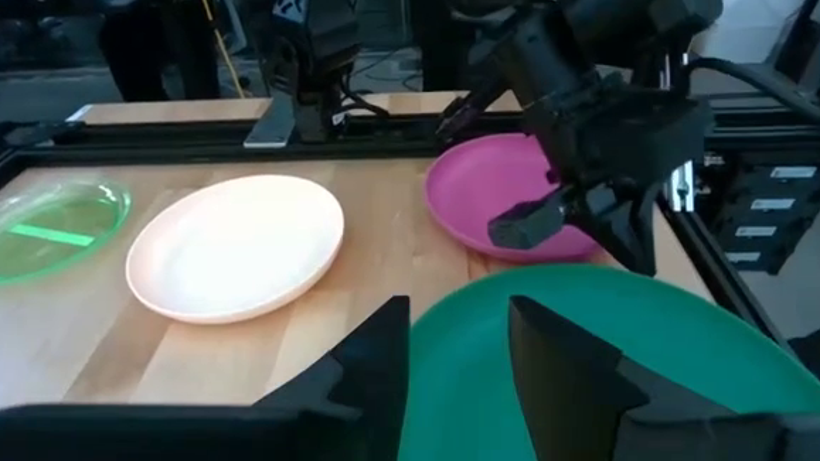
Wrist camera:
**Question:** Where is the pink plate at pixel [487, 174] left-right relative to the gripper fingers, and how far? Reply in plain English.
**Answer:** Lining my fingers up with the pink plate at pixel [487, 174] takes a sideways move of 6.4 cm to the right.

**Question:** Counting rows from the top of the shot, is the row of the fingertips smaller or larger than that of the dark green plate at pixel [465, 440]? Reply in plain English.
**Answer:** The row number is smaller for the fingertips.

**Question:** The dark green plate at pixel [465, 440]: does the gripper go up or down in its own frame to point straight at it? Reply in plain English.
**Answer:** For pointing at the dark green plate at pixel [465, 440], the required vertical shift in the gripper's frame is down.

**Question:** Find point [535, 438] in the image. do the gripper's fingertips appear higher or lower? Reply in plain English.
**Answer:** In the image, the gripper's fingertips appear higher than point [535, 438].

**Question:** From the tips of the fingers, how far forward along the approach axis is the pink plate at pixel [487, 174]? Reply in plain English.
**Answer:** Moving straight along its axis, the tool tip reaches the level of the pink plate at pixel [487, 174] after 37.1 cm.

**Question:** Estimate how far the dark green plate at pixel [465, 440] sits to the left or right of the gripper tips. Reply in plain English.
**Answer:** Laterally, the dark green plate at pixel [465, 440] lies away from the gripper tips by 2.0 cm to the right.

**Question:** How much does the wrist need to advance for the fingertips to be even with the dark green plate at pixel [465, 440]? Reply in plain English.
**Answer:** Measured along the approach axis, the fingertips are short of the dark green plate at pixel [465, 440] by 11.8 cm.

